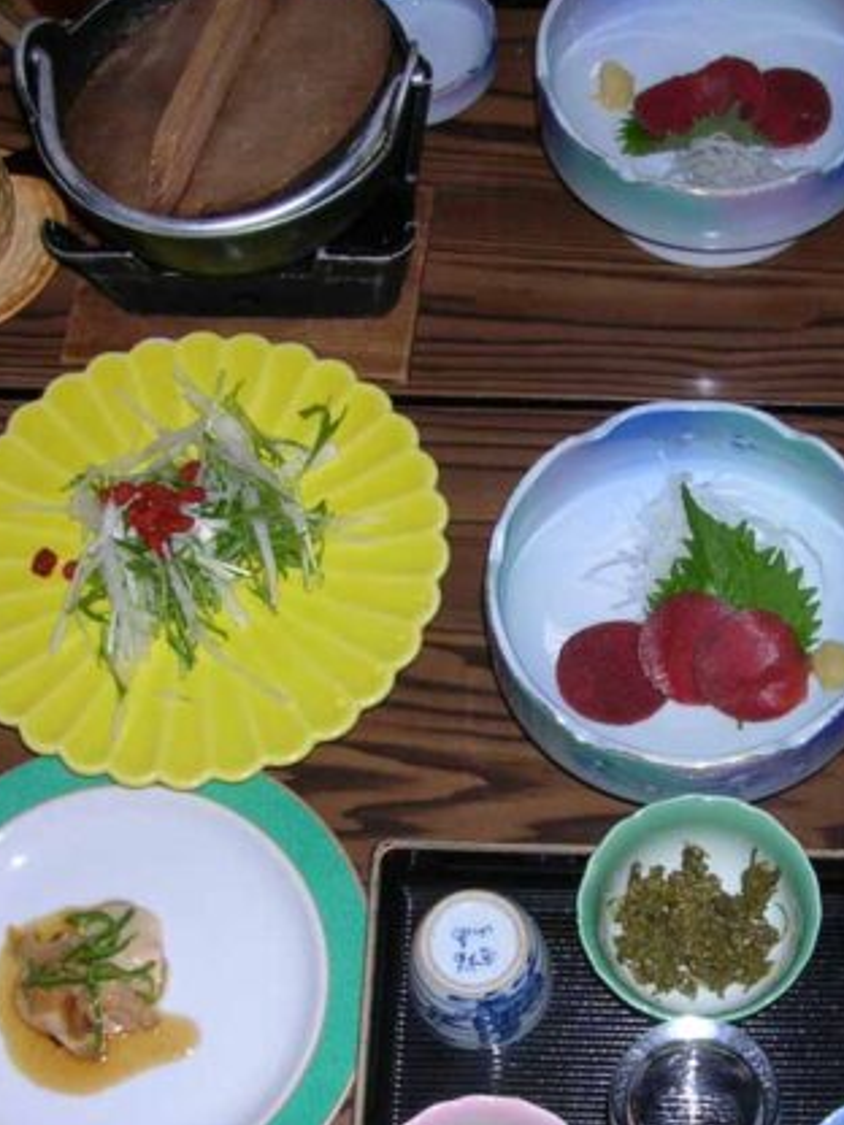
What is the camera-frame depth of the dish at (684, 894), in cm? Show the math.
Edges: (575, 908), (822, 908)
True size across the line of sight ≈ 9.9 cm
Size in pixels = 822 − 575 = 247 px
Focal length ≈ 2180 px
Depth = focal length × true size ÷ size in pixels = 2180 × 9.9 ÷ 247 = 87.4 cm
